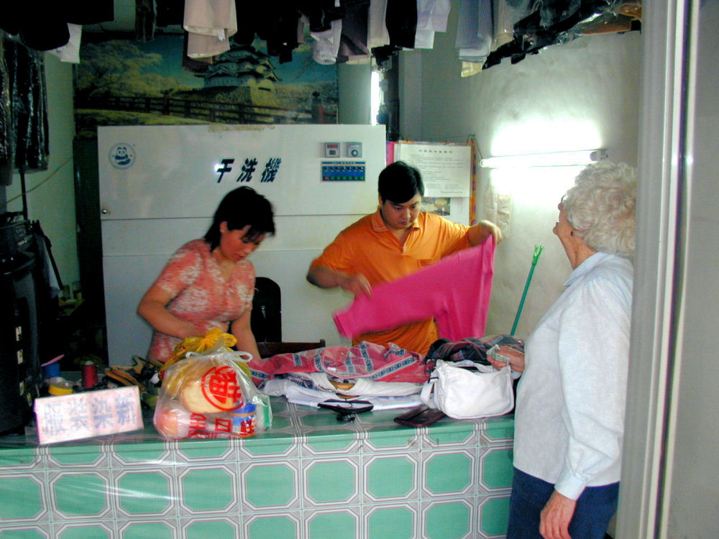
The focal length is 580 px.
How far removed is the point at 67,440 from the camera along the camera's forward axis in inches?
66.8

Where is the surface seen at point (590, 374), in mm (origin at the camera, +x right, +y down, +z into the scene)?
(546, 247, 1370)

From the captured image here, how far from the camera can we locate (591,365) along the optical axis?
1.37m

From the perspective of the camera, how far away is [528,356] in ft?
5.09

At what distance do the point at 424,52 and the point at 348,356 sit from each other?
4.28m

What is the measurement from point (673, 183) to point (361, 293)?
5.43 feet

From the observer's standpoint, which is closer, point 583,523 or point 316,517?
point 583,523

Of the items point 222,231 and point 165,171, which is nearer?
point 222,231

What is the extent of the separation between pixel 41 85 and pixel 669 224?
12.4 ft

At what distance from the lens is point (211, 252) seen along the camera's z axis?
2.50 metres

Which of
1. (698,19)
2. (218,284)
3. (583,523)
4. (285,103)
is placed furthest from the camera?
(285,103)

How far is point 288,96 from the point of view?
6762mm

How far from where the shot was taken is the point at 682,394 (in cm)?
108

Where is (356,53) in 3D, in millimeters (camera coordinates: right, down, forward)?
(-19, -1244, 3336)

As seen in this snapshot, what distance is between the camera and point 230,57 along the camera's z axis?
21.7 ft

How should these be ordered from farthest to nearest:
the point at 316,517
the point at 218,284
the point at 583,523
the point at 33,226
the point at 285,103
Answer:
1. the point at 285,103
2. the point at 33,226
3. the point at 218,284
4. the point at 316,517
5. the point at 583,523

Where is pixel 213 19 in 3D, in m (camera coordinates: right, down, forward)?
(-0.67, -1.15, 2.67)

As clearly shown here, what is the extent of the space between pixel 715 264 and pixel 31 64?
3.65 m

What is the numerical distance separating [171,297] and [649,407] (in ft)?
6.01

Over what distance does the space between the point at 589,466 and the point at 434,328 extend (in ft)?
5.31

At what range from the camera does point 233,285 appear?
254 centimetres

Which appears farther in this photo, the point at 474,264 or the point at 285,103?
the point at 285,103

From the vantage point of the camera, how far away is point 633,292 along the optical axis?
1153 millimetres
